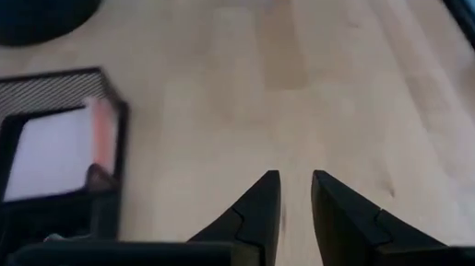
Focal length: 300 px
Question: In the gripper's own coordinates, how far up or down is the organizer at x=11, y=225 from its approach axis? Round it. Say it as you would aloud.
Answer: down: seven centimetres

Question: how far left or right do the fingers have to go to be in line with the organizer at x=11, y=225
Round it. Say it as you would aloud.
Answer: left: nineteen centimetres

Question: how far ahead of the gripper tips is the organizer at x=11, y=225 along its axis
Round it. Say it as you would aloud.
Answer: seven centimetres

